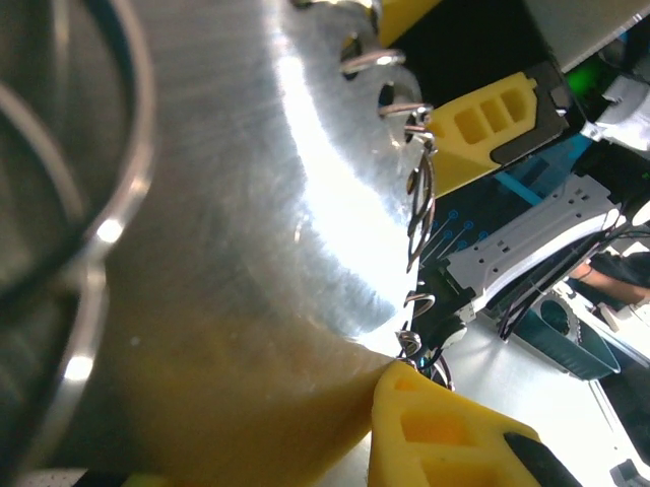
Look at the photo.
Camera-to-spot at pixel x=485, y=282 range?
About 44.5 cm.
please estimate depth for the spot at pixel x=637, y=283
I'd estimate 121.0 cm.
Does the spot at pixel x=533, y=144 sit beyond the 7 cm mark from the camera?
Yes.
Estimate the distance between the camera and the spot at pixel x=142, y=387.
That's 4.7 cm.
Relative to the camera, is the spot at pixel x=471, y=440 nearer than the spot at pixel x=7, y=330?
No.
How far away from the viewer does the spot at pixel x=447, y=108 sit?
About 12.2 cm from the camera.
